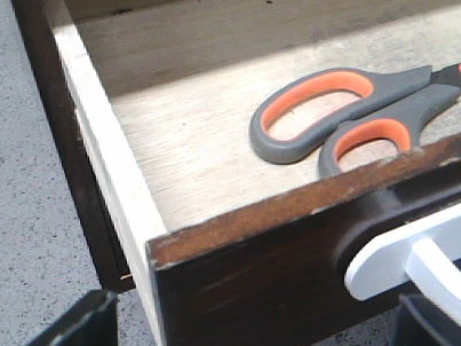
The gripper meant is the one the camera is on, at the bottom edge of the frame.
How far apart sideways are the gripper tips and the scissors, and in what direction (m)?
0.069 m right
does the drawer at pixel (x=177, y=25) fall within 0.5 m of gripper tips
yep
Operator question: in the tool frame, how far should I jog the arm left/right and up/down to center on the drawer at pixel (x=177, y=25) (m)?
0.043 m left and 0.036 m up
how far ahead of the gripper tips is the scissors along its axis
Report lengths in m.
0.165 m
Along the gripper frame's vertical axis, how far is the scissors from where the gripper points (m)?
0.007 m up
